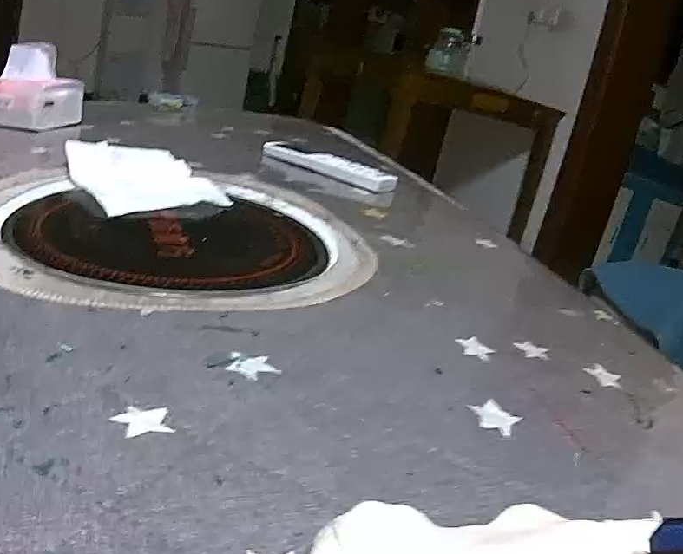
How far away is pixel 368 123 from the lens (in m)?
3.274

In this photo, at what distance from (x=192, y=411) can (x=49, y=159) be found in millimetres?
440

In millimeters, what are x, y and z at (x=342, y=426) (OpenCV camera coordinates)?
(1, 63, 267)

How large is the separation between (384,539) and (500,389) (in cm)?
17.1

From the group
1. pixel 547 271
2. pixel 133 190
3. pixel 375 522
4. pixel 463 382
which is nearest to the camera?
pixel 375 522

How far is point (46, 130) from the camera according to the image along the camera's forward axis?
698 mm

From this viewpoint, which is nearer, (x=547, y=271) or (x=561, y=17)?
(x=547, y=271)

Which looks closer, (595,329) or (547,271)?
(595,329)

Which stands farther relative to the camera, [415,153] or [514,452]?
[415,153]

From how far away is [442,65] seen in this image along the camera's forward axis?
9.298ft

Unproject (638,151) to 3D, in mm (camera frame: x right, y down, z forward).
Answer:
(1464, -694, 2955)

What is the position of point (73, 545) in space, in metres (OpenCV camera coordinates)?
(-0.083, 0.080, 0.173)

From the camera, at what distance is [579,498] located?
25.8 cm

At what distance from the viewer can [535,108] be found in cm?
245.0

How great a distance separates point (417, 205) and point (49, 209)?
374mm

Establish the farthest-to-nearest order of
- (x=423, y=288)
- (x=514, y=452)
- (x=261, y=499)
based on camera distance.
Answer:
1. (x=423, y=288)
2. (x=514, y=452)
3. (x=261, y=499)

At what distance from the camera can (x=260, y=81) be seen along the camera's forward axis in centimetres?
471.8

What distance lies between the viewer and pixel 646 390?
1.275ft

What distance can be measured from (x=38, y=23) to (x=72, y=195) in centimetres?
443.2

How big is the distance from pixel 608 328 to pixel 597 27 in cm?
228.3

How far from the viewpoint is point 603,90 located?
2.321 metres

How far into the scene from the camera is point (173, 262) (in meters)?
0.411

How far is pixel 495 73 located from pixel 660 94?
1.230 m
